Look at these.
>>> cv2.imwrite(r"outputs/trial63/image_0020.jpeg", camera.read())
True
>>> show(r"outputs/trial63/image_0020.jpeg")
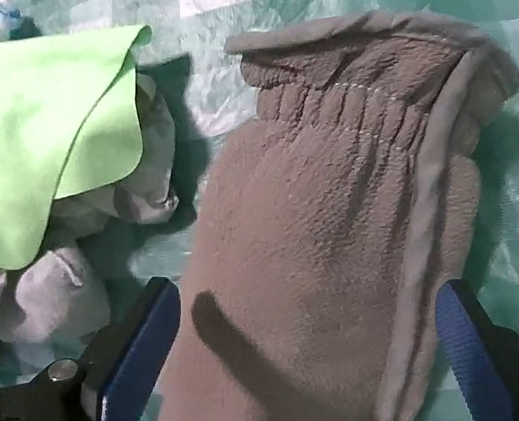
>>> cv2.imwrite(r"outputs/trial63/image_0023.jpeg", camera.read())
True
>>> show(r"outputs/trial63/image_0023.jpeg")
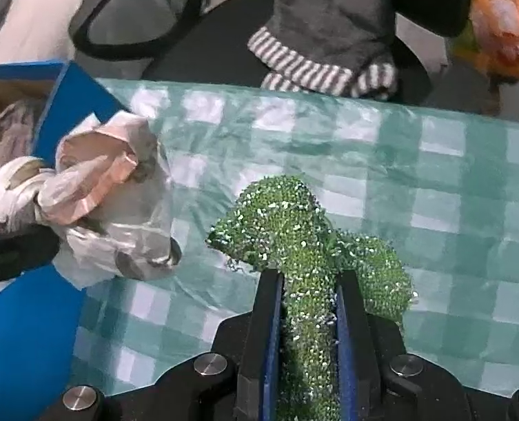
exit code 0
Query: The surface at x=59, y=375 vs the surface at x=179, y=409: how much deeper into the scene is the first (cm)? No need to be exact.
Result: ~27 centimetres
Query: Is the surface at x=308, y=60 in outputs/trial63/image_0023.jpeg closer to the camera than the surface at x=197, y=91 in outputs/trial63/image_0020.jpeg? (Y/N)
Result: N
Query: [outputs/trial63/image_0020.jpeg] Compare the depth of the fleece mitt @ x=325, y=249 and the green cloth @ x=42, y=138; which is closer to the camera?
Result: the fleece mitt
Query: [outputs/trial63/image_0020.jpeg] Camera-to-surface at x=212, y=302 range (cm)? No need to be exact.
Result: ~14 centimetres
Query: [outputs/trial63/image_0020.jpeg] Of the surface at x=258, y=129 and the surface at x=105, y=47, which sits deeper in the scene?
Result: the surface at x=105, y=47
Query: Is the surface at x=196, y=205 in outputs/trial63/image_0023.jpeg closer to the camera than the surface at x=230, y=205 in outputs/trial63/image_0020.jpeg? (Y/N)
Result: N
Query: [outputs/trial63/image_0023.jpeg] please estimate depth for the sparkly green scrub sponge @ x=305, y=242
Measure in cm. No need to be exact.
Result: ~12 centimetres
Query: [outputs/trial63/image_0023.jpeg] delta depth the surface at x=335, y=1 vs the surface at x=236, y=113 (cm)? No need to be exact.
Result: ~19 centimetres
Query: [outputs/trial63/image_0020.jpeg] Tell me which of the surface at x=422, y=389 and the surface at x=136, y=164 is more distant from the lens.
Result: the surface at x=136, y=164
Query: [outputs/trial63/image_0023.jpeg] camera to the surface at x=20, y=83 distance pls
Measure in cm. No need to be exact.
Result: ~36 centimetres
